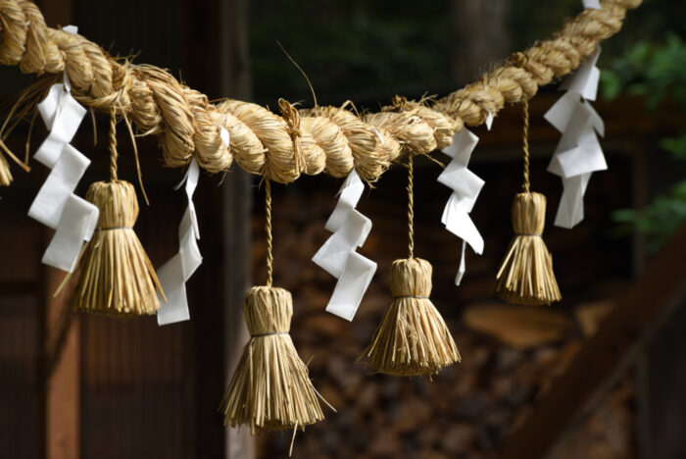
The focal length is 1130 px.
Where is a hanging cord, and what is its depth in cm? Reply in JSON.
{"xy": [269, 230], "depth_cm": 141.6}
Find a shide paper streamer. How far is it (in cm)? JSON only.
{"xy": [64, 178], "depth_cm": 129.7}
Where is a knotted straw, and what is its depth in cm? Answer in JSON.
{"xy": [270, 359], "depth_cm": 140.1}
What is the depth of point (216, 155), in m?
1.352
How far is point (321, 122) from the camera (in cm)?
146.8
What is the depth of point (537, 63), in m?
1.737
